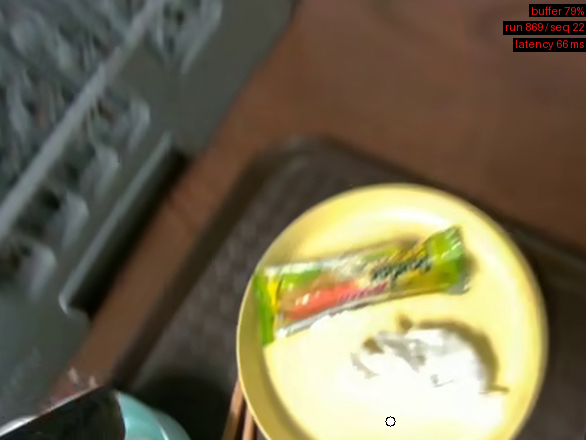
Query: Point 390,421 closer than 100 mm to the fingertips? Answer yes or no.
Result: no
